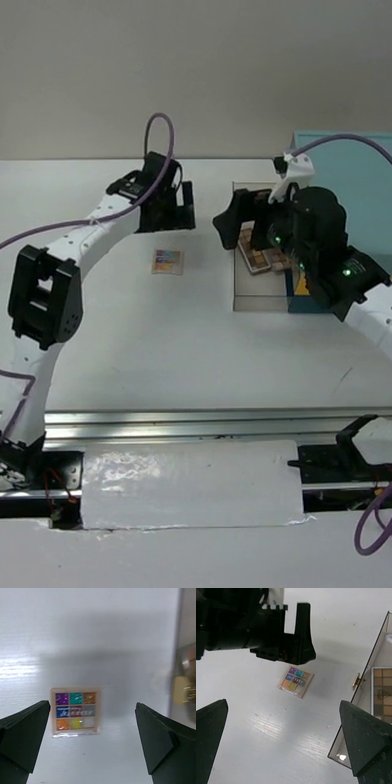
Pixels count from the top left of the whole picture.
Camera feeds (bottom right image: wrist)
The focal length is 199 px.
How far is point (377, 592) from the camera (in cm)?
53.2
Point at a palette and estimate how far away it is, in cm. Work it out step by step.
Pixel: (296, 681)
Endpoints: (290, 693), (301, 669)
Size in the image = √((301 − 290)² + (693 − 669)²) = 26 px
Physical size ≈ 6.7 cm
Depth = focal length × physical size / size in the image = 199 × 6.7 / 26 = 51.3 cm
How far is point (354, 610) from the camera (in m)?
0.529
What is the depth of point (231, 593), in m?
0.227
